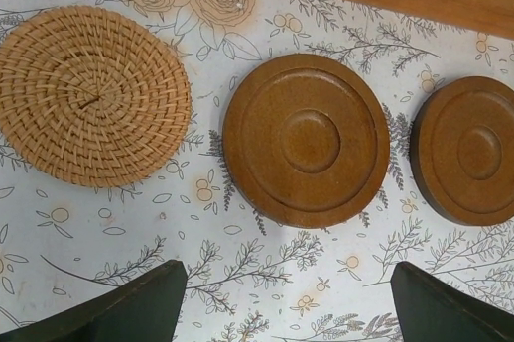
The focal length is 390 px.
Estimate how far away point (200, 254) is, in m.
0.230
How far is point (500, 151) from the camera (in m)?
0.287
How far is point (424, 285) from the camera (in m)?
0.116
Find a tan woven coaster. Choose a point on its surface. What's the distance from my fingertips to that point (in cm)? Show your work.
Where the fingertips would meet: pixel (287, 268), depth: about 14.9 cm
Tan woven coaster: pixel (89, 95), depth: about 20.7 cm
Ahead = object depth - fingertip depth = 20.7 - 14.9 = 5.8 cm
Right of the fingertips: about -10.8 cm
Down from the fingertips: about -8.6 cm
Distance = sqrt(ahead^2 + right^2 + down^2) = sqrt(5.8^2 + (-10.8)^2 + (-8.6)^2) = 15.0 cm
